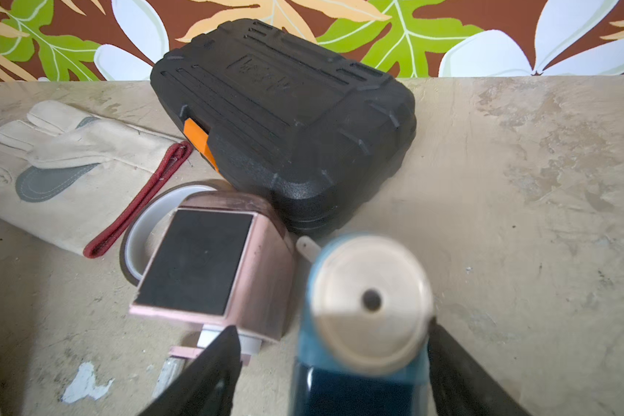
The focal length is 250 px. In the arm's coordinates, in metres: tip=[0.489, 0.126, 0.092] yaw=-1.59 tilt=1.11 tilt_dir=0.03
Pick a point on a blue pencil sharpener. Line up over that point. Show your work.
Blue pencil sharpener: at (362, 303)
Where the gripper would land: (333, 340)
Offset right in the image ≈ 0.012 m
Offset up in the image ≈ 0.010 m
Image right, in the arm's axes = (cos(yaw), sin(yaw)) = (cos(-1.59), sin(-1.59)) = (-0.019, -1.000)
Image up, in the arm's axes = (-sin(yaw), cos(yaw)) = (1.000, -0.019)
Move = offset right × image right + offset up × image up = 0.012 × (-0.019, -1.000) + 0.010 × (1.000, -0.019) = (0.010, -0.012) m
Goal = tip + move = (0.489, 0.126) + (0.010, -0.012) = (0.499, 0.114) m
Length of the move = √(0.010² + (-0.012)²) = 0.016 m
Already lined up (within 0.02 m)? 0.016 < 0.02, so yes
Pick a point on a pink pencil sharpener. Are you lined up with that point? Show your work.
Pink pencil sharpener: at (209, 262)
Where the gripper would land: (333, 340)
Offset right in the image ≈ -0.057 m
Offset up in the image ≈ 0.029 m
Image right, in the arm's axes = (cos(yaw), sin(yaw)) = (cos(-1.59), sin(-1.59)) = (-0.019, -1.000)
Image up, in the arm's axes = (-sin(yaw), cos(yaw)) = (1.000, -0.019)
Move = offset right × image right + offset up × image up = -0.057 × (-0.019, -1.000) + 0.029 × (1.000, -0.019) = (0.030, 0.056) m
Goal = tip + move = (0.489, 0.126) + (0.030, 0.056) = (0.519, 0.182) m
Length of the move = √(0.030² + 0.056²) = 0.064 m
Lined up (within 0.02 m)? 0.064 ≥ 0.02, so no
